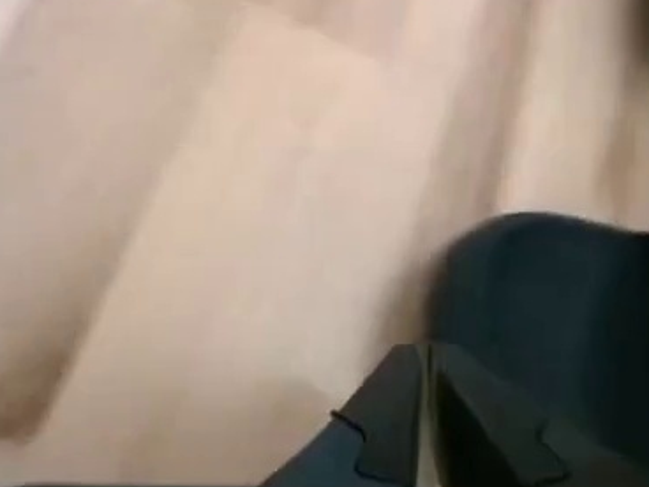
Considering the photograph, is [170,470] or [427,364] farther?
[170,470]

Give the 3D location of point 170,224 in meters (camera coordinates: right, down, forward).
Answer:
(-0.038, -0.004, 0.145)

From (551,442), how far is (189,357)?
9.5 cm

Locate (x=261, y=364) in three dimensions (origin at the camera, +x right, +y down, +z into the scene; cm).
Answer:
(-1.5, 3.0, 14.1)

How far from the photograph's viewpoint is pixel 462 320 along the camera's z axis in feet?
0.45

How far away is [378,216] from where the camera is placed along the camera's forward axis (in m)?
0.16

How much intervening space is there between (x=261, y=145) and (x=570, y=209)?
103 mm

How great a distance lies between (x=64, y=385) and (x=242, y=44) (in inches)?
4.03

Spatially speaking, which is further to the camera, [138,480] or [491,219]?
[491,219]

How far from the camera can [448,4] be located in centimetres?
19.4

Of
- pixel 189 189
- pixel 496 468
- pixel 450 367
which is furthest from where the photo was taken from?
pixel 189 189

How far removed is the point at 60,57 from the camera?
15.1 cm

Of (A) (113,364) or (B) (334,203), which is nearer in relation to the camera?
(A) (113,364)

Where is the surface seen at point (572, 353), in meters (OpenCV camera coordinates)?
(0.063, 0.028, 0.137)

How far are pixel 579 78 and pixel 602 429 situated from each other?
0.13 meters

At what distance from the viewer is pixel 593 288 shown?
143 mm

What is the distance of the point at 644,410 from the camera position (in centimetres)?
13.2

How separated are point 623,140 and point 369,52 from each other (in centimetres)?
10.0

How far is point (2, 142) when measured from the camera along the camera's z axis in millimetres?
140

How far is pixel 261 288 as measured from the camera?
5.79 inches

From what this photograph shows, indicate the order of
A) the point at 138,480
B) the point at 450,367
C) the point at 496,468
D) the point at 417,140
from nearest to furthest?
the point at 496,468 → the point at 450,367 → the point at 138,480 → the point at 417,140

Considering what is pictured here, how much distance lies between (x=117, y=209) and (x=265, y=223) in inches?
1.44

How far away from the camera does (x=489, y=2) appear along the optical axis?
0.20m
